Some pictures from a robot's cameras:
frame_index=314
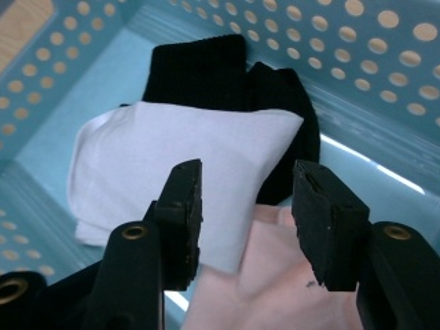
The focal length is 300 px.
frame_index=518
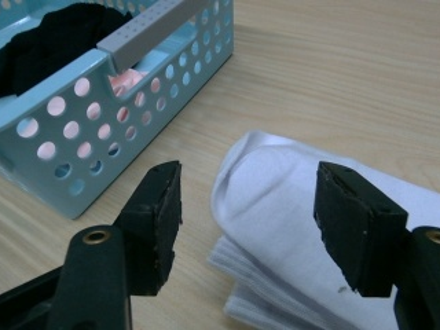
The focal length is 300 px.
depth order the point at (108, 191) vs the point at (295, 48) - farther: The point at (295, 48).
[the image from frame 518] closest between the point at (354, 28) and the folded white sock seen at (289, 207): The folded white sock seen at (289, 207).
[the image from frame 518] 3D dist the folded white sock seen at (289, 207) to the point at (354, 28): 221 mm.
